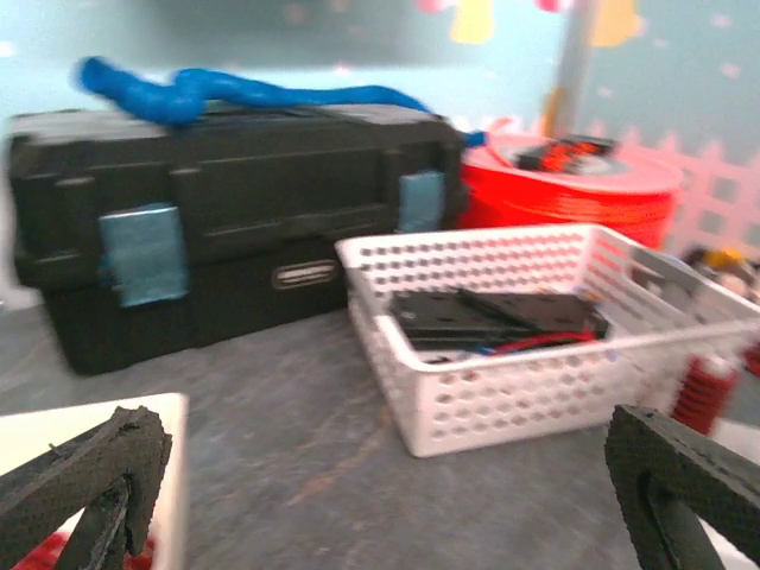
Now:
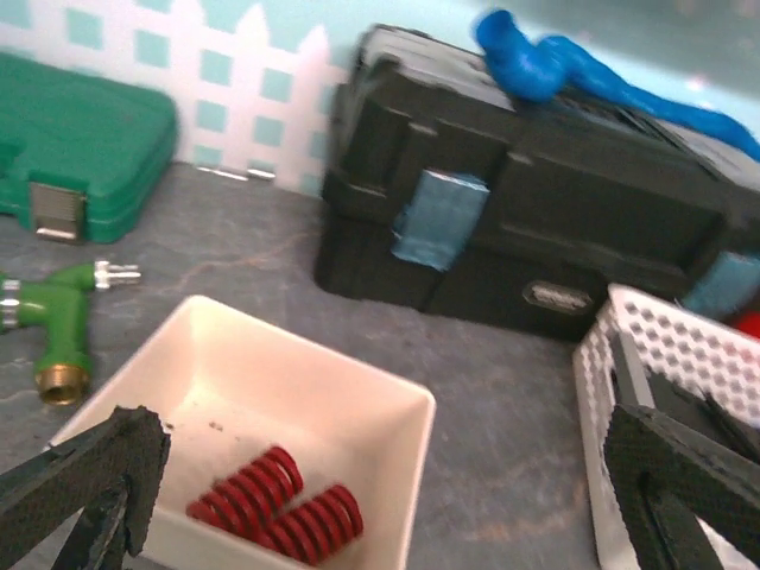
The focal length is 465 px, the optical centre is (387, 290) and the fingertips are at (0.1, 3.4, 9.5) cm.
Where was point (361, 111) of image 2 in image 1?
[12, 191]
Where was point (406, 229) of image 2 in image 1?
[118, 276]
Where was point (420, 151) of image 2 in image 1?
[85, 201]
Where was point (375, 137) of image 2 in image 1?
[34, 206]
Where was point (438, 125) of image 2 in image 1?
[89, 172]
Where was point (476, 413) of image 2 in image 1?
[275, 401]
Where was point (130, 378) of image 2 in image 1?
out of view
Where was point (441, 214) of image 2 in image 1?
[142, 248]
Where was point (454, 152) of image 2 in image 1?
[121, 190]
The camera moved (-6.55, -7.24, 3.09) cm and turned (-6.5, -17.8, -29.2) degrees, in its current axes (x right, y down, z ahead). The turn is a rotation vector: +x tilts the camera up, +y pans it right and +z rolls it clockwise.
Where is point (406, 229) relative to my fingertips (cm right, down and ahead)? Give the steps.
Same point in image 1: (118, 276)
Lens distortion: small
With the camera's turn undone = (118, 276) rotated by (6.5, 17.8, 29.2) degrees = (325, 144)
Shift in y = 144 - 229 = -85 px
Pixels from centre = 144 - 290 = -146 px
Depth = (focal length * move down - pixels from centre * move ahead) / shift = (465 * (-7.24) - (-146) * 3.09) / (-85) = (-3366.6 - (-451.14)) / (-85) = -2915.46 / (-85) = 34.3 cm
Right of the camera = (x - centre x) * depth / focal length = (406 - 387) * 34.3 / 465 = 1.4 cm
Down from the camera = (y - centre y) * depth / focal length = (229 - 290) * 34.3 / 465 = -4.5 cm
From the fingertips = (right, down, depth) - fingertips = (1.4, -4.5, 34.3) - (0.1, 3.4, 9.5) = (1.3, -7.9, 24.8) cm
Between the fingers? no
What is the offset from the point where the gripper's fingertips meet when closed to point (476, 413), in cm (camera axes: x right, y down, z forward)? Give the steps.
Same point in image 1: (275, 401)
Lens distortion: small
With the camera's turn undone = (275, 401) rotated by (6.5, 17.8, 29.2) degrees = (392, 316)
Shift in y = 316 - 413 = -97 px
Pixels from centre = 316 - 290 = 26 px
Depth = (focal length * move down - pixels from centre * move ahead) / shift = (465 * (-7.24) - 26 * 3.09) / (-97) = (-3366.6 - 80.34) / (-97) = -3446.94 / (-97) = 35.5 cm
Right of the camera = (x - centre x) * depth / focal length = (476 - 387) * 35.5 / 465 = 6.8 cm
Down from the camera = (y - centre y) * depth / focal length = (413 - 290) * 35.5 / 465 = 9.4 cm
From the fingertips = (right, down, depth) - fingertips = (6.8, 9.4, 35.5) - (0.1, 3.4, 9.5) = (6.7, 6.0, 26.0) cm
Between the fingers? no
